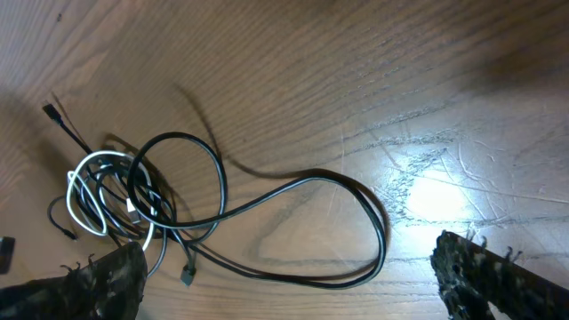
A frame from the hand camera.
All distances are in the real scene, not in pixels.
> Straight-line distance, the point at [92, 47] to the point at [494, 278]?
0.330 m.
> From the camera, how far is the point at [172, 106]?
0.242 m.
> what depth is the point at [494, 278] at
0.065 m.
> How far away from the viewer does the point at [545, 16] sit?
0.112 m.
